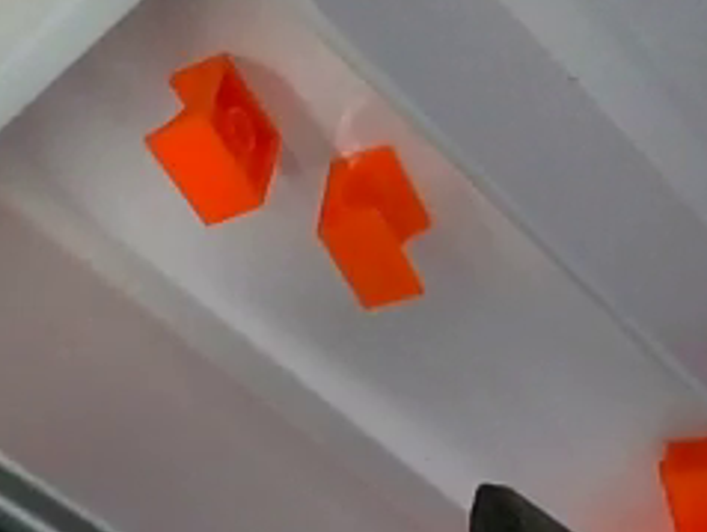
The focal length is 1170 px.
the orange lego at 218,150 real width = 16 mm
